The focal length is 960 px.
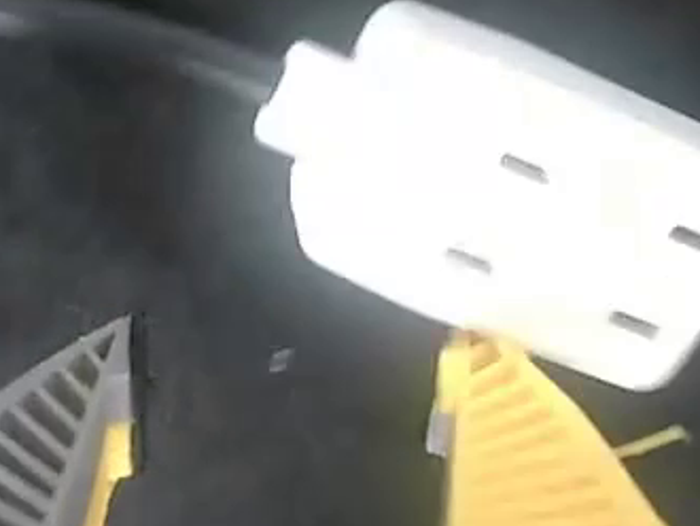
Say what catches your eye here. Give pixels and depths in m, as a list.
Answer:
- white outlet socket (529, 217): 0.117 m

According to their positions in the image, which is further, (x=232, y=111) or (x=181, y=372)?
(x=181, y=372)

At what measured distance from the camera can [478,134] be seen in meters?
0.111

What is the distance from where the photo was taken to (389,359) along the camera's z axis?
141mm

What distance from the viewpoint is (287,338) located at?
0.136 metres

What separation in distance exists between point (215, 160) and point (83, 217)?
19 mm

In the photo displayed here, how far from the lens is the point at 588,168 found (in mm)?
114

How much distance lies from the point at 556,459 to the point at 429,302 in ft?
0.090

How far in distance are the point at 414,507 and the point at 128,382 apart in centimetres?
6.4

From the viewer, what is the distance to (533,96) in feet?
0.356

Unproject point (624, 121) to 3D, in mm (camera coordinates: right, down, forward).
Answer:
(30, -16, 110)

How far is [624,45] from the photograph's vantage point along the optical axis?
11.9 centimetres

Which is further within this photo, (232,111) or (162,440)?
(162,440)

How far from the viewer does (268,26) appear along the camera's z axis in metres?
0.110

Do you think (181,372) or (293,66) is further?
(181,372)

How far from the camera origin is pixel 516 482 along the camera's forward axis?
10.1cm

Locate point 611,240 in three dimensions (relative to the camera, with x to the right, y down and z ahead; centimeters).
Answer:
(3.1, -0.3, 11.9)
